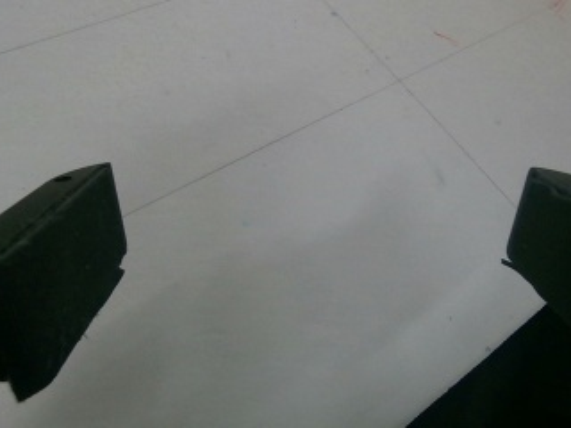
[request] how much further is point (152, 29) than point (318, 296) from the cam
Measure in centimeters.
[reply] 4.3 centimeters
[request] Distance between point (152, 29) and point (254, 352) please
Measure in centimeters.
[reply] 14.6 centimeters
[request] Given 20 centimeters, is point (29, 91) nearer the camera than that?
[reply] yes
